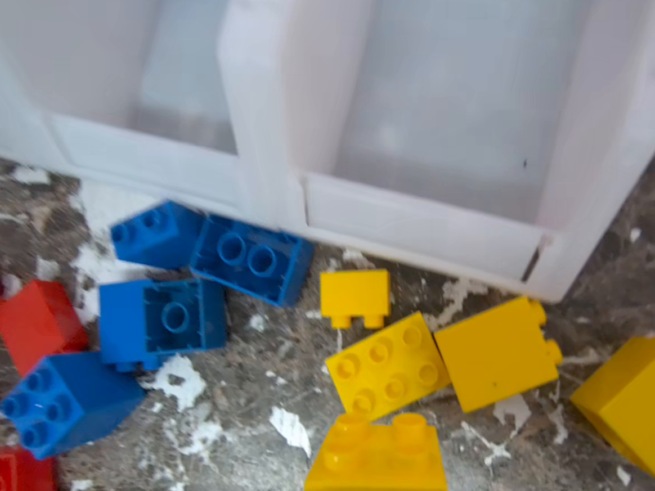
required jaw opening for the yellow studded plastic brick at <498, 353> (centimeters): 3.8
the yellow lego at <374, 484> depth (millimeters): 79
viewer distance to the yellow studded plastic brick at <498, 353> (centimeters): 14.8
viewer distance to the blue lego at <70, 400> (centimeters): 16.9
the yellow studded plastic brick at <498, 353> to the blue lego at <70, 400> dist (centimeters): 18.6
